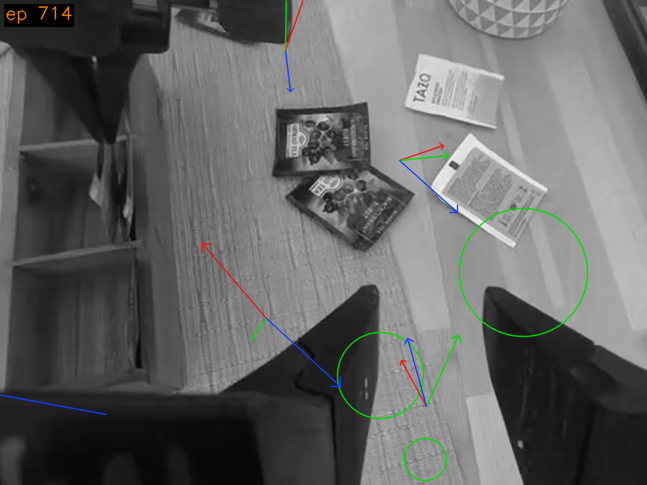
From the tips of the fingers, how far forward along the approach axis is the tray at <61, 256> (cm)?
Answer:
roughly 13.2 centimetres
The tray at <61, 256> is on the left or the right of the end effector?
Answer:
left
